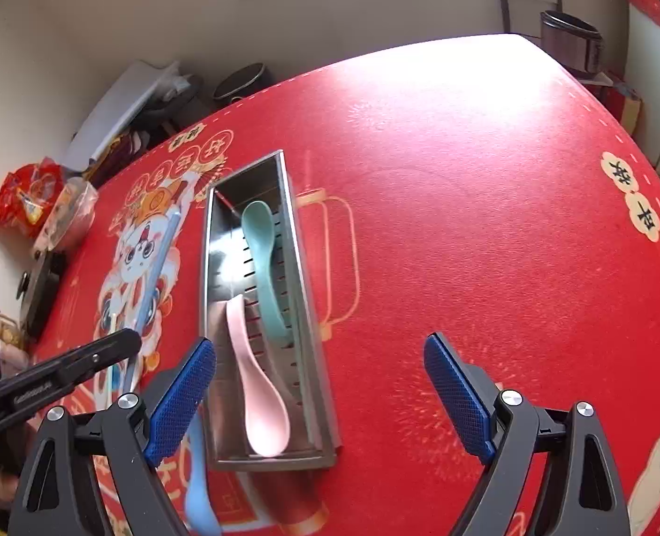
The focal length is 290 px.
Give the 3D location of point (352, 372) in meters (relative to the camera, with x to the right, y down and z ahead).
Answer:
(0.017, 0.076, 0.202)

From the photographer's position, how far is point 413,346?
195mm

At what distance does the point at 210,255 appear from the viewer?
25.6 centimetres

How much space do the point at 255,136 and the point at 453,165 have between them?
288 mm

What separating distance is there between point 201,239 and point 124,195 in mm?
365

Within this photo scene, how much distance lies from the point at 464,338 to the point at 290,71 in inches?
48.81

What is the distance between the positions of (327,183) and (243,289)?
0.451 feet

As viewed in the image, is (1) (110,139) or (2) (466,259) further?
(1) (110,139)

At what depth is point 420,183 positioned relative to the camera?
25.4cm

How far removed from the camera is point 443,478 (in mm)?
145

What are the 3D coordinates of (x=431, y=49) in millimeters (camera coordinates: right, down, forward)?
(176, -367, 364)

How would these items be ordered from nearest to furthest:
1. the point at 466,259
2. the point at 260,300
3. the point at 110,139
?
the point at 466,259, the point at 260,300, the point at 110,139

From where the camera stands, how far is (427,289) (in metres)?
0.210

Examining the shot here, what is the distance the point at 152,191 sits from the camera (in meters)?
0.447

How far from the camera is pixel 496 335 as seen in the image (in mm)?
176

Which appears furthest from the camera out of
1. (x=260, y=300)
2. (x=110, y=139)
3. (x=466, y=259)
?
(x=110, y=139)

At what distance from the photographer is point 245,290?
0.267m

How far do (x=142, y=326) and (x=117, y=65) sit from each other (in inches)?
53.32

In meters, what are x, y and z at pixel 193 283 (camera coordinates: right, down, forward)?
(-0.152, 0.018, 0.298)

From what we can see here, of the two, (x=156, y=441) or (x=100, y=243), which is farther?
(x=100, y=243)

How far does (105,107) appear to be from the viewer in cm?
75.0

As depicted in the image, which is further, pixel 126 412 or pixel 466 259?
pixel 466 259

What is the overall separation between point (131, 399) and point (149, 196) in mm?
489
